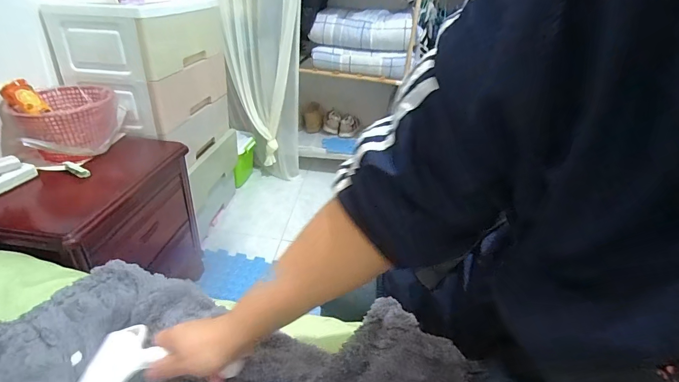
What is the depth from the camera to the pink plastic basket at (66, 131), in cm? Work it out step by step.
Edges: (1, 132), (119, 120)
Physical size across the line of sight ≈ 29.0 cm
Apparent size = √((119 − 1)² + (132 − 120)²) = 119 px
Focal length ≈ 360 px
Distance from the camera = focal length × physical size / apparent size = 360 × 29.0 / 119 = 87.7 cm
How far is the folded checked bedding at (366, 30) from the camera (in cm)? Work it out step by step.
Edges: (311, 29), (411, 31)
Physical size across the line of sight ≈ 42.2 cm
Apparent size = √((411 − 311)² + (31 − 29)²) = 100 px
Distance from the camera = focal length × physical size / apparent size = 360 × 42.2 / 100 = 151.9 cm
